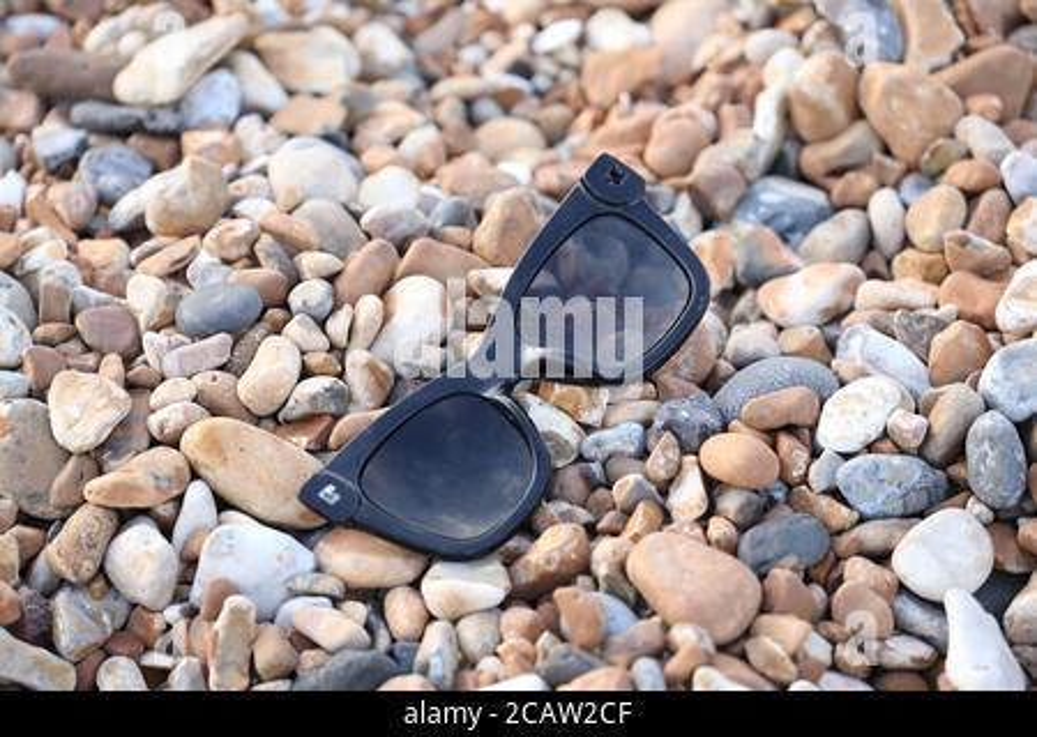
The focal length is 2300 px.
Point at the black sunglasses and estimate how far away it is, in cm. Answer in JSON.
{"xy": [471, 413], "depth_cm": 72.8}
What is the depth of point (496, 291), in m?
0.775
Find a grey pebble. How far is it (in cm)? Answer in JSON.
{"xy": [773, 383], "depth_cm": 73.9}
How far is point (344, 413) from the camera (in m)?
0.742
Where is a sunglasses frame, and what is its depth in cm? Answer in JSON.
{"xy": [494, 390], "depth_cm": 73.5}
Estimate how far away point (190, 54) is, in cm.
87.8
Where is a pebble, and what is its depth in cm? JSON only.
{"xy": [247, 475], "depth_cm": 71.0}
